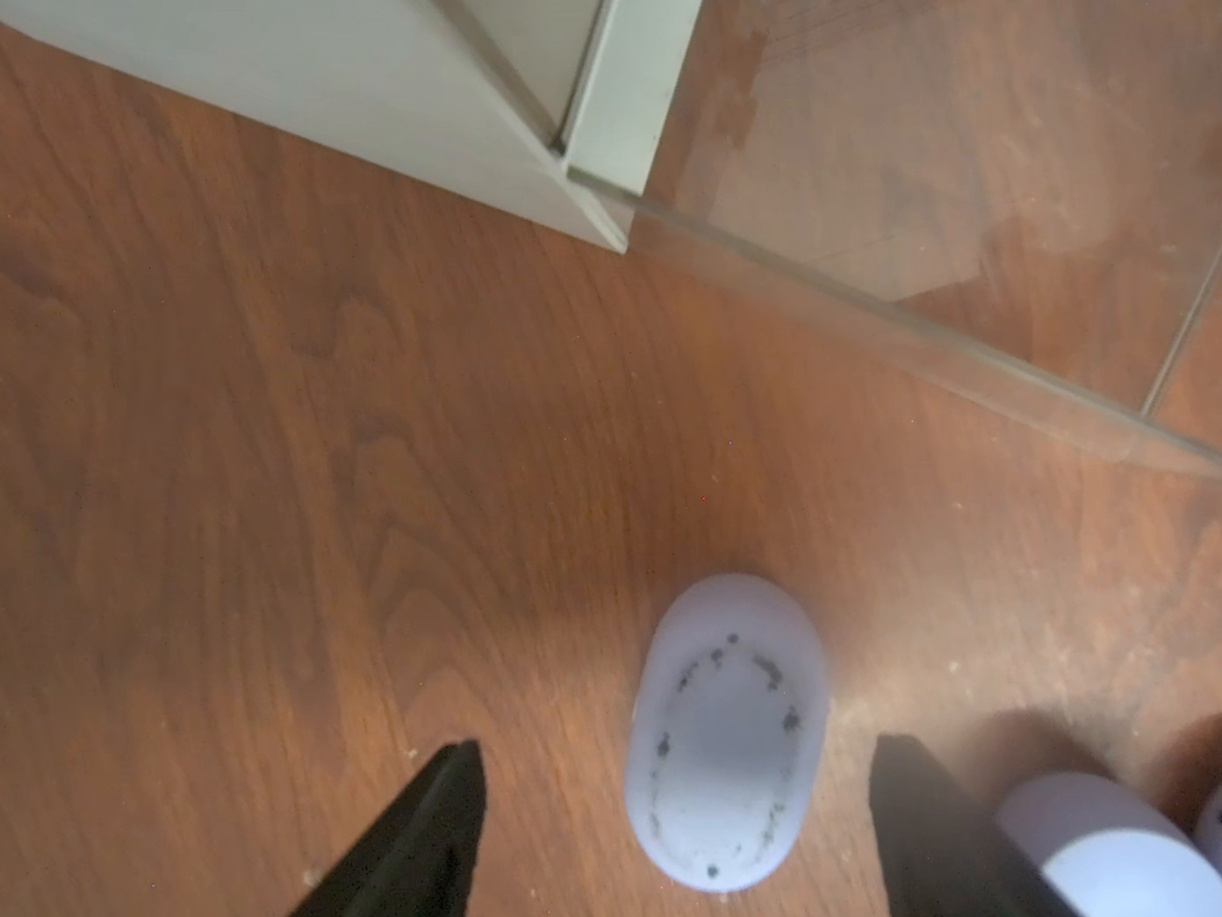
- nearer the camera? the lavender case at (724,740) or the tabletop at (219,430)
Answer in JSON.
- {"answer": "lavender case"}
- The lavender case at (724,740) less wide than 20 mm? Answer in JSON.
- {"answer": false}
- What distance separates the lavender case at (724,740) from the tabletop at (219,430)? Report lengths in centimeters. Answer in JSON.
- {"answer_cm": 15}
